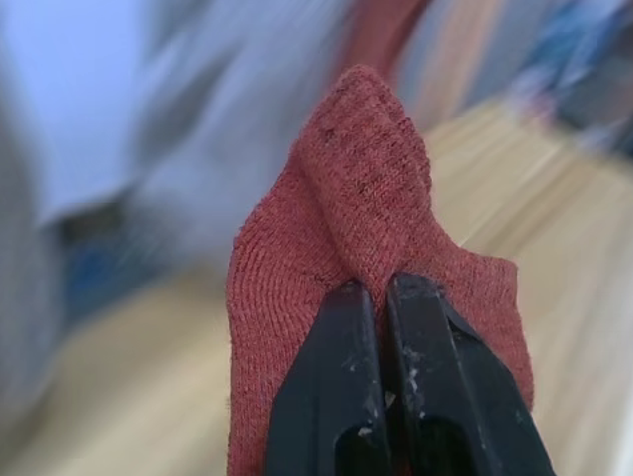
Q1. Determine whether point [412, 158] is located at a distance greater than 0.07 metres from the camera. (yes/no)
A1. yes

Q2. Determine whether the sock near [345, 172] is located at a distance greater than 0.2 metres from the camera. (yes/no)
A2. no

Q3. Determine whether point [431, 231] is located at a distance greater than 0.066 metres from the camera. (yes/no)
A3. yes

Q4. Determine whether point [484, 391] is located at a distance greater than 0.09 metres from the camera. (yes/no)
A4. no

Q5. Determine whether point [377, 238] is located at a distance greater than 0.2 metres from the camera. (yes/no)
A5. no

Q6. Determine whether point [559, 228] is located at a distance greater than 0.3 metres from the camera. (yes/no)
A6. yes

